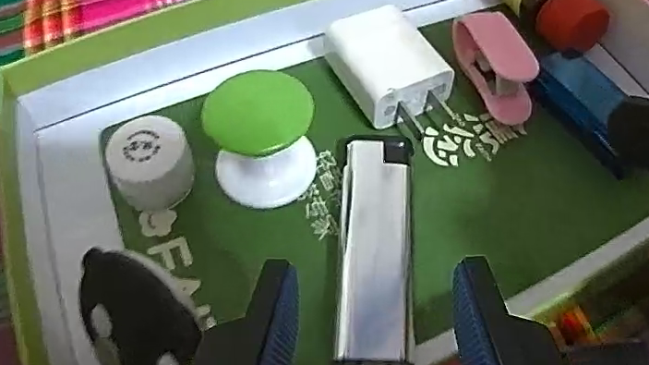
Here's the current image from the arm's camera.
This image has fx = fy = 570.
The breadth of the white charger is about 3 cm.
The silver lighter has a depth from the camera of 15 cm.
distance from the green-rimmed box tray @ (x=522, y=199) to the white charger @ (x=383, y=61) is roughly 7 cm
